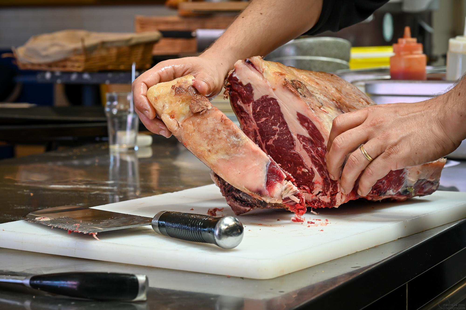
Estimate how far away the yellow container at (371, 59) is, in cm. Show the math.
Opposite edges: (350, 56), (393, 55)
Physical size: about 37.5 cm
Apparent size = sqrt((393 - 350)^2 + (56 - 55)^2) = 43 px
Focal length: about 550 px
Depth = focal length * physical size / apparent size = 550 * 37.5 / 43 = 479.7 cm
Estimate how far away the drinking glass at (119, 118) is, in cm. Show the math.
Opposite edges: (118, 92), (126, 150)
Physical size: about 30.3 cm
Apparent size = sqrt((126 - 118)^2 + (150 - 92)^2) = 59 px
Depth = focal length * physical size / apparent size = 550 * 30.3 / 59 = 282.5 cm
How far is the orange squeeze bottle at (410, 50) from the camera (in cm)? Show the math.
Opposite edges: (408, 26), (408, 80)
Physical size: about 24.5 cm
Apparent size = 80 - 26 = 54 px
Depth = focal length * physical size / apparent size = 550 * 24.5 / 54 = 249.5 cm
